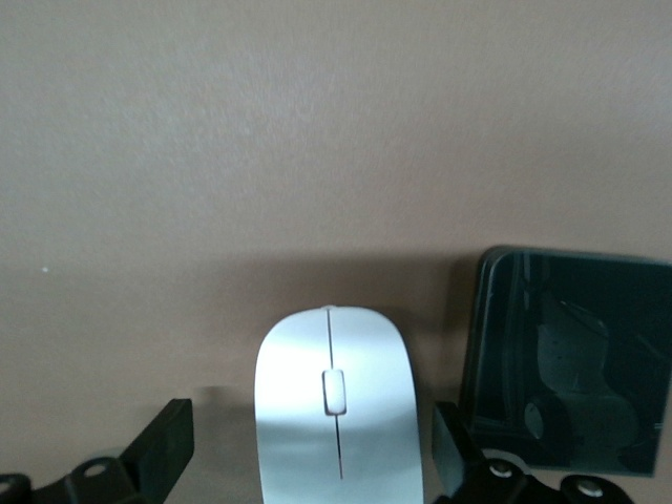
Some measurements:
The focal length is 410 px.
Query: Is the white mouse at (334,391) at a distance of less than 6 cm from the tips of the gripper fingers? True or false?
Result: true
